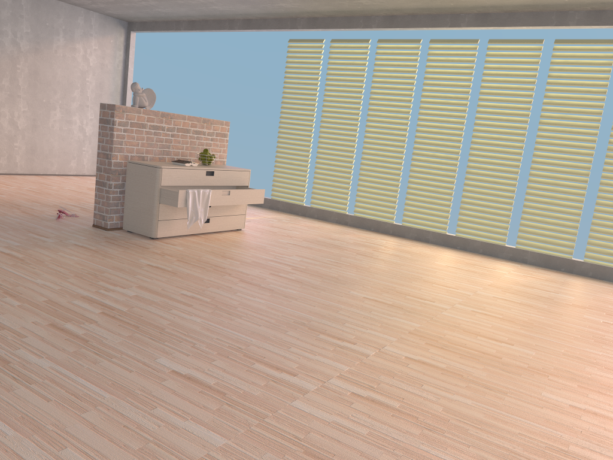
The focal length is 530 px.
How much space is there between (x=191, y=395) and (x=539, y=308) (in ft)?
8.97

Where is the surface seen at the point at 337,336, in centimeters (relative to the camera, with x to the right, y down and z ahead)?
(16, 54, 268)

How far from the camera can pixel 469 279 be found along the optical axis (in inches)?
172

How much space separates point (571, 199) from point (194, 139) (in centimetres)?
372

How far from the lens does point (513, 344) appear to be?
2.91m

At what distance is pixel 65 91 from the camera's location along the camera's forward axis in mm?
7808

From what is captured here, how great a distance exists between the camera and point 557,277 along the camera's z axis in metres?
4.94

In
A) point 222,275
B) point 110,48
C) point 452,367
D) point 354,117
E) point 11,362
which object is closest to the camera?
point 11,362

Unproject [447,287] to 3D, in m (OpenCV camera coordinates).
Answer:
(1.07, 0.43, 4.01)

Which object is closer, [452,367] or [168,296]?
[452,367]

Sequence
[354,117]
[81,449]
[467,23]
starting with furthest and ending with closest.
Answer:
[354,117], [467,23], [81,449]

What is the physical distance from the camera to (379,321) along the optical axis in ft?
9.87

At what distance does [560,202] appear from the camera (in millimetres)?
5253

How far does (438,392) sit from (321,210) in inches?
183

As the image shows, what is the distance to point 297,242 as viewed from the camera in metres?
5.06

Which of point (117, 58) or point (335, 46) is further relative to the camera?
point (117, 58)

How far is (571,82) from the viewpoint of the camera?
201 inches

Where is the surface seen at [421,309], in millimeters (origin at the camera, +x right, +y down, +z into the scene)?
(724, 502, 3337)

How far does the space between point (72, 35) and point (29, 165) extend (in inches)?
78.6

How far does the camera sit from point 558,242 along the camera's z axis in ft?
17.3

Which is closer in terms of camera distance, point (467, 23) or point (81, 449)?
point (81, 449)

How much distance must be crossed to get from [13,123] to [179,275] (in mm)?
5290

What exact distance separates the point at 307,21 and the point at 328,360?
5326mm
